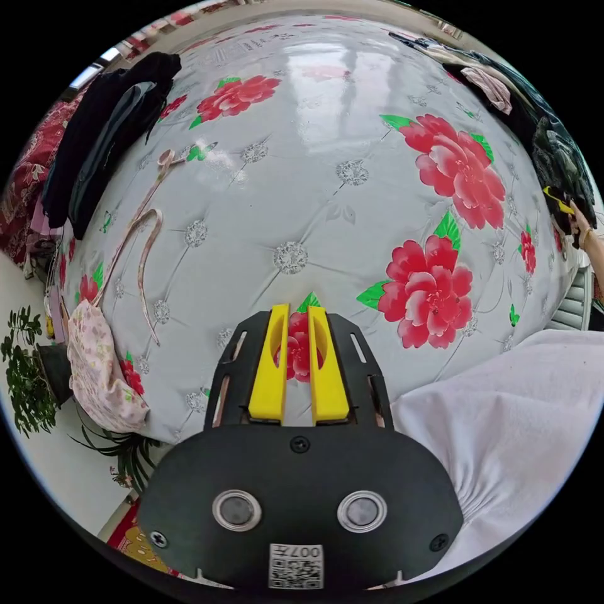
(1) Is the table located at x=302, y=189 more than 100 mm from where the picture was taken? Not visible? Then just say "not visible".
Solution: Yes.
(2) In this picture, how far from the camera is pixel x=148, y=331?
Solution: 285 mm.
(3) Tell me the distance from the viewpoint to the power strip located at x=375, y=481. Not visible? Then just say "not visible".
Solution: not visible
